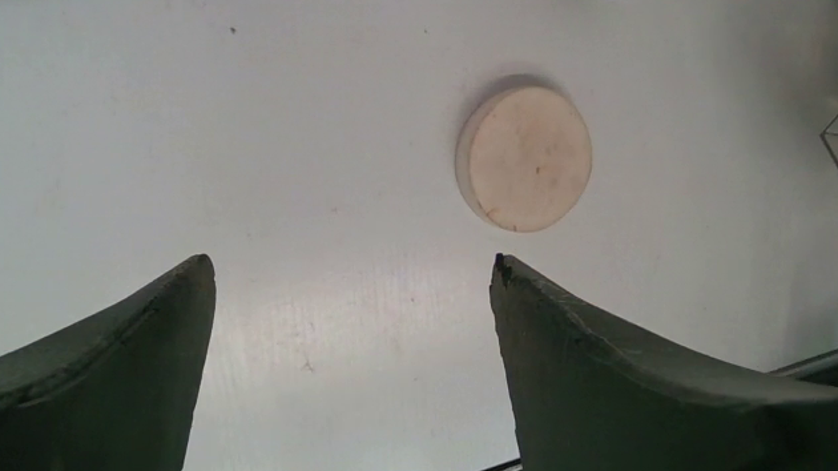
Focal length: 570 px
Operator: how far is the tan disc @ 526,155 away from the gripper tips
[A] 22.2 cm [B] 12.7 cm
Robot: A
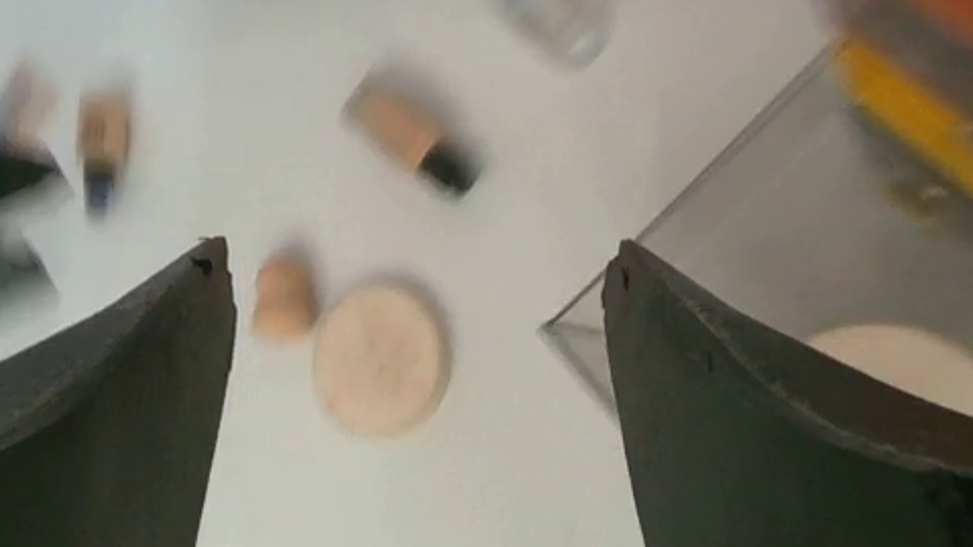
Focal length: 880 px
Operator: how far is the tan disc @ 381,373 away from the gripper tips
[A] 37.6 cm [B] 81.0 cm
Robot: A
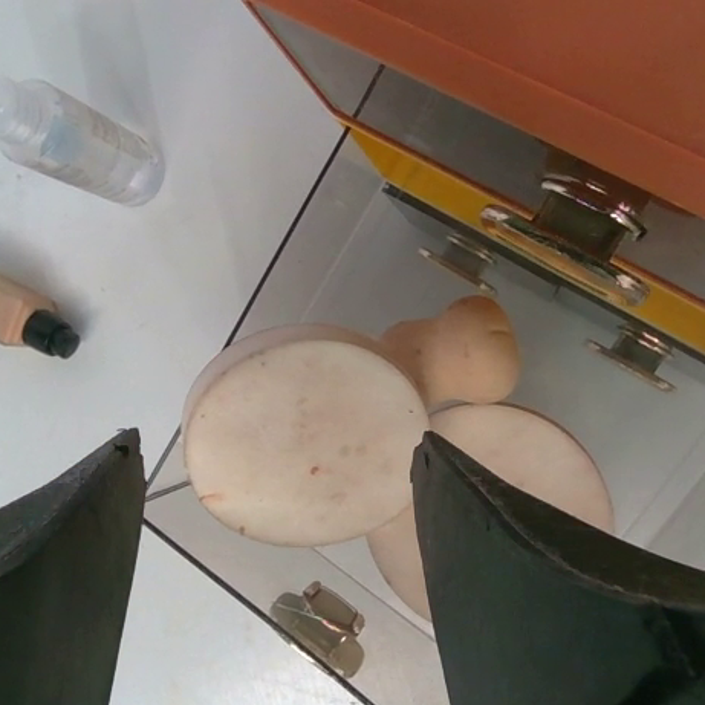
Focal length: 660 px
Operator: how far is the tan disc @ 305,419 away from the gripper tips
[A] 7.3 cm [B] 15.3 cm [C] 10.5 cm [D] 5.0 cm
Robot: A
